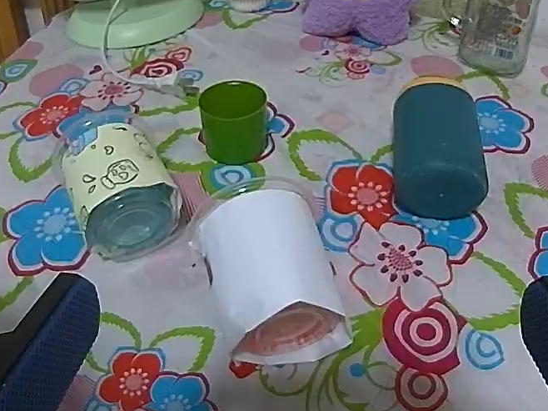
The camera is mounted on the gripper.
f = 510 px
the small green cup how wide
A rough figure will do.
Answer:
48 mm
What's the distance to the small green cup from the camera position? A rough figure will do.
Answer:
412 mm
